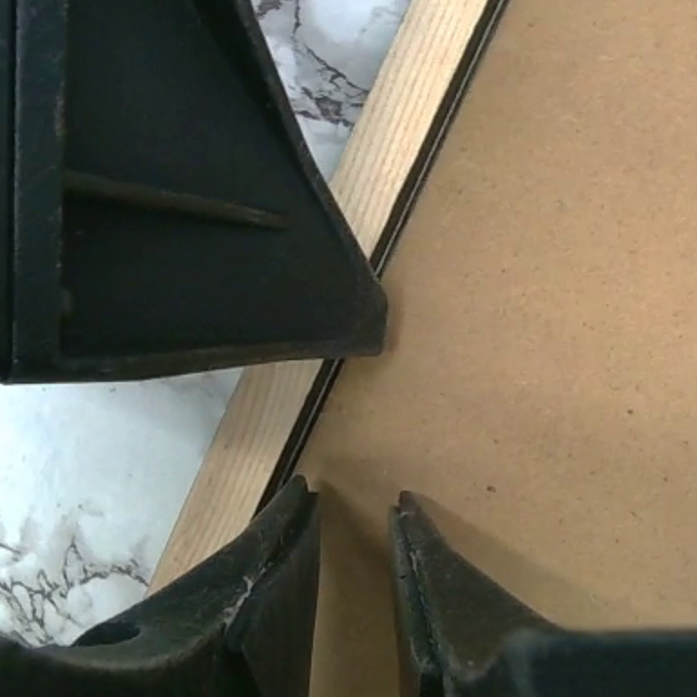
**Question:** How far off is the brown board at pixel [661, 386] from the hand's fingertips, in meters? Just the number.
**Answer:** 0.068

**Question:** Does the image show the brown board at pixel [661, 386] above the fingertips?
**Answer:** yes

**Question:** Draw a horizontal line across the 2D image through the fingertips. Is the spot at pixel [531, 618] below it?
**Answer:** yes

